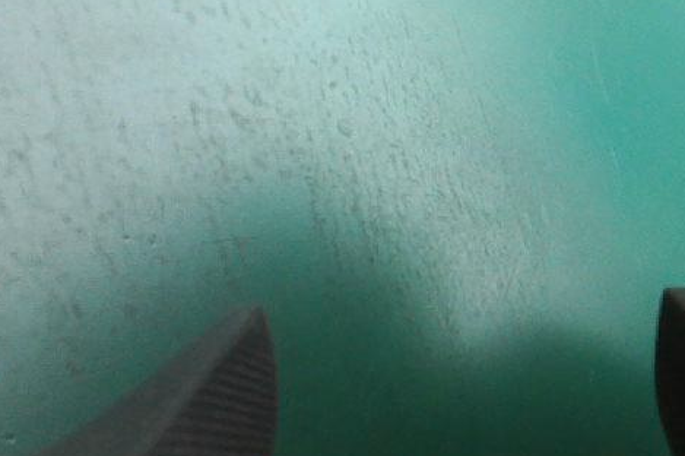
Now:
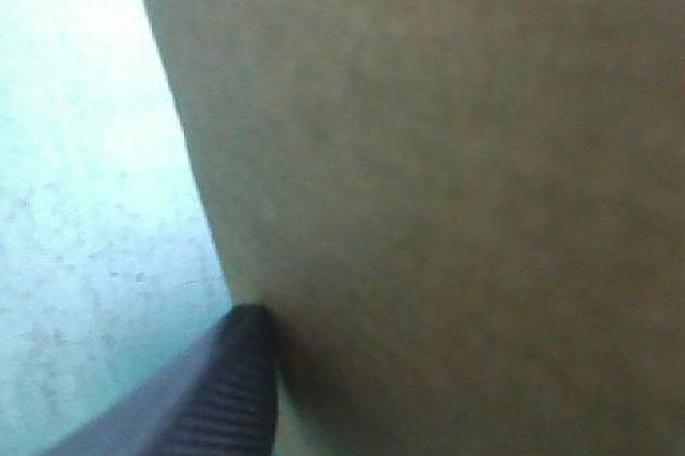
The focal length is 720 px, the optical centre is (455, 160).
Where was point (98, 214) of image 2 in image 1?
[108, 170]
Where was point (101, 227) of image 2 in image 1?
[113, 184]
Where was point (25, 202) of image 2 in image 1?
[29, 155]
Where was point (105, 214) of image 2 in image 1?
[115, 170]
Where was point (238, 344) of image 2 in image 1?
on the gripper
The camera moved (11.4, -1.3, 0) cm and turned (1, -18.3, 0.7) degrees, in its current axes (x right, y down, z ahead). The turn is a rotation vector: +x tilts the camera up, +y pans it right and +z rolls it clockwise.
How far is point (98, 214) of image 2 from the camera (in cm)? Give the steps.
Same point in image 1: (108, 170)
Lens distortion: small
With the camera's turn undone = (108, 170) rotated by (-1, 18.3, -0.7) degrees = (361, 184)
Parallax in x = 361 - 98 = 263 px
Pixels from centre = 361 - 455 = -94 px
Depth = (focal length · move right - pixels from centre · move ahead) / parallax = (720 · 11.4 - (-94) · 0) / 263 = (8208 - 0) / 263 = 8208 / 263 = 31.2 cm
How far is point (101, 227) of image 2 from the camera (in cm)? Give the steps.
Same point in image 1: (113, 184)
Lens distortion: small
With the camera's turn undone = (113, 184) rotated by (-1, 18.3, -0.7) degrees = (365, 196)
Parallax in x = 365 - 101 = 264 px
Pixels from centre = 365 - 455 = -90 px
Depth = (focal length · move right - pixels from centre · move ahead) / parallax = (720 · 11.4 - (-90) · 0) / 264 = (8208 - 0) / 264 = 8208 / 264 = 31.1 cm
